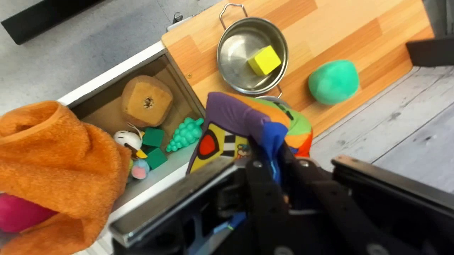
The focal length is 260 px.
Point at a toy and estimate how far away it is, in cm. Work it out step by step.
Position in the image: (188, 132)
Endpoints: (171, 150), (201, 118)
Span in the image = √((201 - 171)² + (150 - 118)²) = 44 px
Physical span ≈ 7.3 cm
Distance = focal length · physical span / span in the image = 260 · 7.3 / 44 = 43.1 cm
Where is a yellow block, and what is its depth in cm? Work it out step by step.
Position in the image: (264, 62)
Endpoints: (253, 69), (275, 53)
Span in the image = √((275 - 253)² + (69 - 53)²) = 27 px
Physical span ≈ 3.7 cm
Distance = focal length · physical span / span in the image = 260 · 3.7 / 27 = 35.6 cm
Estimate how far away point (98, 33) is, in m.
0.839
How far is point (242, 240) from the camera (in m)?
0.083
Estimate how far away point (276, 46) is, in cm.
36.2
